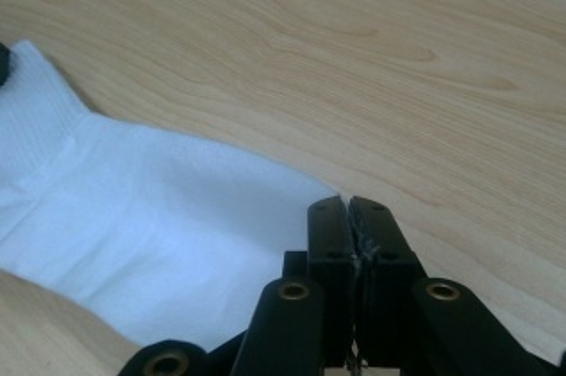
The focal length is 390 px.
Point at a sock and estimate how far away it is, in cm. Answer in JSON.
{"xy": [141, 218], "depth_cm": 18.9}
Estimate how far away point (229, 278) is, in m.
0.173
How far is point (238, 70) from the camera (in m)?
0.244
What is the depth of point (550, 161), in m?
0.198
